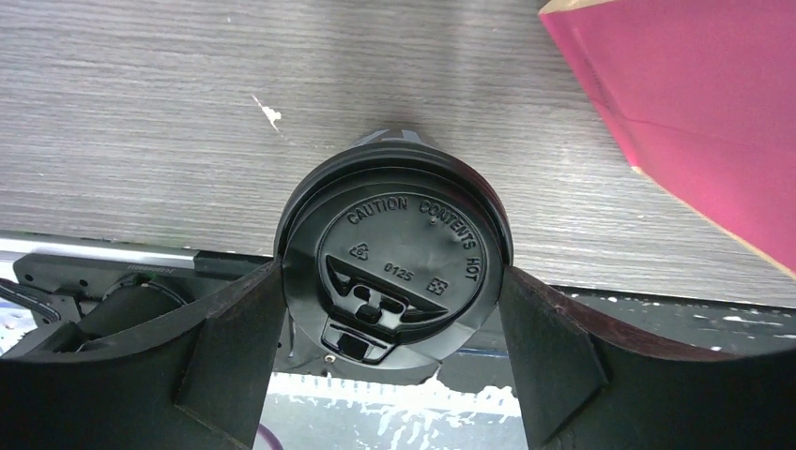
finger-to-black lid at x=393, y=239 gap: 2.1 cm
